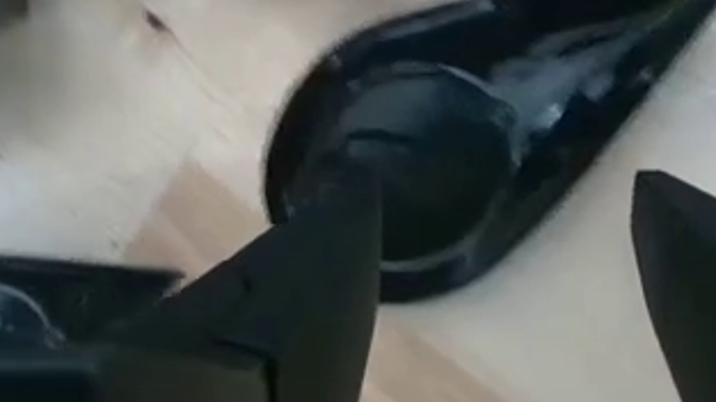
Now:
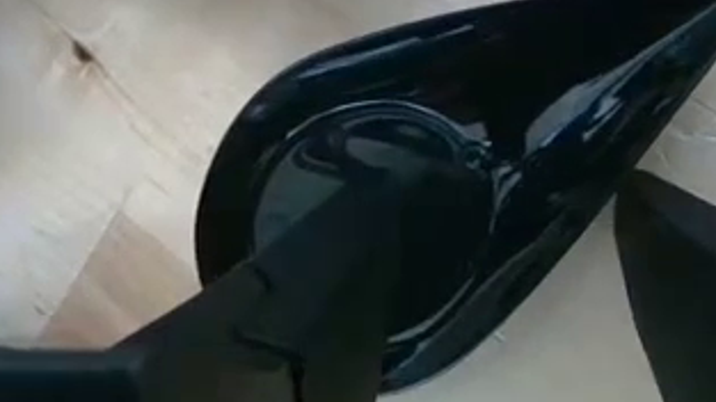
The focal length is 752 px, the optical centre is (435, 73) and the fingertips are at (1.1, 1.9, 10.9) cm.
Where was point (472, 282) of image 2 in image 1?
[490, 216]
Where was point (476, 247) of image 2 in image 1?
[496, 189]
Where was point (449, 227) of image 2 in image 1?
[474, 170]
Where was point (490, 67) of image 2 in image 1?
[517, 38]
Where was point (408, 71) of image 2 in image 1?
[449, 40]
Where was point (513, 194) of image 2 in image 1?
[528, 145]
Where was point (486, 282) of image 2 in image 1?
[502, 217]
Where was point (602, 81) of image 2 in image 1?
[608, 52]
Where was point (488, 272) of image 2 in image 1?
[504, 209]
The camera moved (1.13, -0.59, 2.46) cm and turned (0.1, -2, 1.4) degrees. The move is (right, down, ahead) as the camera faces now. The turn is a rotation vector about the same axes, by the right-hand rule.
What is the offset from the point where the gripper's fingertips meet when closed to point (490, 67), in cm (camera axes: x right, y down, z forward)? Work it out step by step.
In image 1: (517, 38)
Lens distortion: small
With the camera's turn undone = (517, 38) rotated by (-0.1, 2, -1.4) degrees = (543, 37)
Parallax in x = 543 - 490 = 53 px
Pixels from centre = 543 - 435 = 108 px
Depth = (focal length * move right - pixels from centre * move ahead) / parallax = (752 * 1.13 - 108 * 2.46) / 53 = (849.76 - 265.68) / 53 = 584.08 / 53 = 11.0 cm
Right of the camera = (x - centre x) * depth / focal length = (490 - 435) * 11.0 / 752 = 0.8 cm
Down from the camera = (y - centre y) * depth / focal length = (67 - 73) * 11.0 / 752 = -0.1 cm
Offset = (right, down, depth) - fingertips = (0.8, -0.1, 11.0) - (1.1, 1.9, 10.9) = (-0.3, -2.0, 0.1) cm
Between the fingers? maybe
